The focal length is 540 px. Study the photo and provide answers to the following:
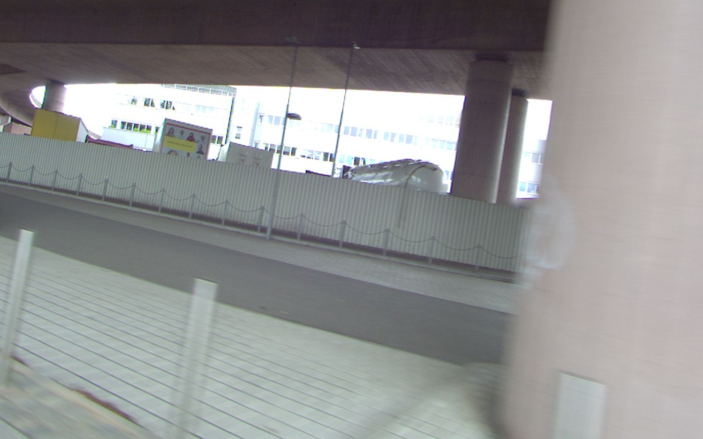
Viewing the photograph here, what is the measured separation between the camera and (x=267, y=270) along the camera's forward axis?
35.7 ft

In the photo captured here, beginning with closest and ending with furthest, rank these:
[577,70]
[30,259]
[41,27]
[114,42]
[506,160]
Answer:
[577,70], [30,259], [506,160], [114,42], [41,27]

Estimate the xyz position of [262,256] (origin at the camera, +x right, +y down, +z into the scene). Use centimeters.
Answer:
(-215, 86, 1306)

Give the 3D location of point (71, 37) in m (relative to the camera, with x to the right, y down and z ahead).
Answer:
(-19.23, -11.99, 35.61)

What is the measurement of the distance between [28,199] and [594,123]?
20371 millimetres

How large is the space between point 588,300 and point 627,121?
100cm

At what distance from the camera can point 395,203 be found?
2234 centimetres

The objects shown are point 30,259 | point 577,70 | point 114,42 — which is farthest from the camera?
point 114,42

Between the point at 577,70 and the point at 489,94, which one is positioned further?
the point at 489,94

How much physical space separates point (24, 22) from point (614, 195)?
45.5 meters

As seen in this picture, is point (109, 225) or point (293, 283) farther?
point (109, 225)

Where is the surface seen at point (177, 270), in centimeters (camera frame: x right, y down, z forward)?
(-291, 82, 893)

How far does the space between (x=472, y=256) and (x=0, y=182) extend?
69.2 ft

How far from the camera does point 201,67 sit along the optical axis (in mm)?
35182

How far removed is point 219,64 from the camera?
1330 inches

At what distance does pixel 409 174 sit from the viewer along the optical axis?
2445 cm

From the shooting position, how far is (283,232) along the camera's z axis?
74.8 feet

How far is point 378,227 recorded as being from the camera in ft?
73.5

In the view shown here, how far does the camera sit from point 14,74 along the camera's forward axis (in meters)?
52.0

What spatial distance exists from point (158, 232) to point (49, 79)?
4515 cm

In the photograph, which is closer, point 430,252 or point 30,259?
point 30,259

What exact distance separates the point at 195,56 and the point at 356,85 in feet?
33.5

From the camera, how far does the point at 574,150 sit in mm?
3419
